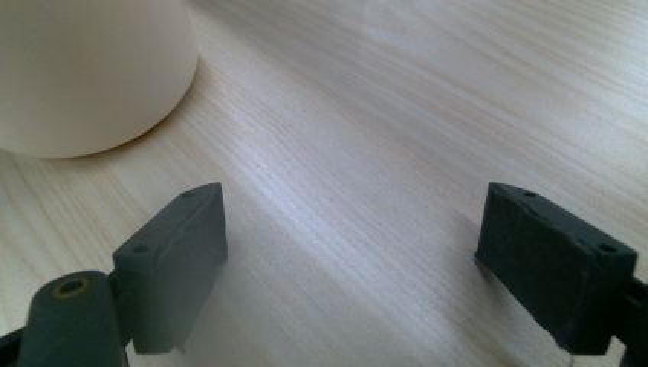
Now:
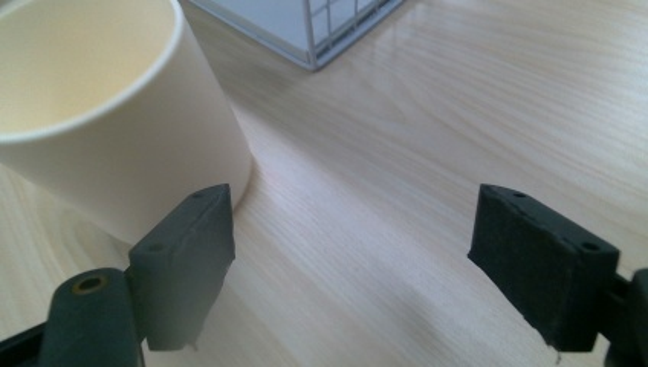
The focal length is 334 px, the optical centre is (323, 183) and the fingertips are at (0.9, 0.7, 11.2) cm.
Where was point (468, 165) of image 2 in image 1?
[483, 83]
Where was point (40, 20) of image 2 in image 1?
out of view
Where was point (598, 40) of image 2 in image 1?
out of view
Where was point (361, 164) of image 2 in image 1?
[345, 75]
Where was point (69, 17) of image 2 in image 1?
out of view
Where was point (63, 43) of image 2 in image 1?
out of view
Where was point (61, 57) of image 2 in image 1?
out of view
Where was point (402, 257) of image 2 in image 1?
[391, 188]
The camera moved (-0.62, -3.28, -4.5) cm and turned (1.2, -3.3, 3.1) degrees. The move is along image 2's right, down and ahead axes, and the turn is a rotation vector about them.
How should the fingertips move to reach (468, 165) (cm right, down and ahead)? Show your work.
Same point in image 1: (483, 83)
Lens distortion: small
Without the rotation = (483, 83) rotated by (-1.2, 3.3, -3.1) degrees = (501, 79)
Disparity in y = 79 - 165 = -86 px
Pixels from centre = 79 - 183 = -104 px
Depth = (focal length × move down - pixels from centre × move ahead) / disparity = (334 × (-3.28) - (-104) × (-4.5)) / (-86) = (-1095.52 - 468) / (-86) = -1563.52 / (-86) = 18.2 cm
Right of the camera = (x - centre x) × depth / focal length = (468 - 323) × 18.2 / 334 = 7.9 cm
Down from the camera = (y - centre y) × depth / focal length = (165 - 183) × 18.2 / 334 = -1.0 cm
Offset = (right, down, depth) - fingertips = (7.9, -1.0, 18.2) - (0.9, 0.7, 11.2) = (7.0, -1.7, 7.0) cm
Between the fingers? no
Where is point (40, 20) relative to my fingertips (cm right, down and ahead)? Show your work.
Same point in image 1: out of view, so can't triangulate
Depth ≈ 13.2 cm
Right of the camera = (x - centre x) × depth / focal length = (40 - 323) × 13.2 / 334 = -11.2 cm
Down from the camera = (y - centre y) × depth / focal length = (20 - 183) × 13.2 / 334 = -6.4 cm
Offset = (right, down, depth) - fingertips = (-11.2, -6.4, 13.2) - (0.9, 0.7, 11.2) = (-12.1, -7.1, 2.0) cm
Between the fingers? no
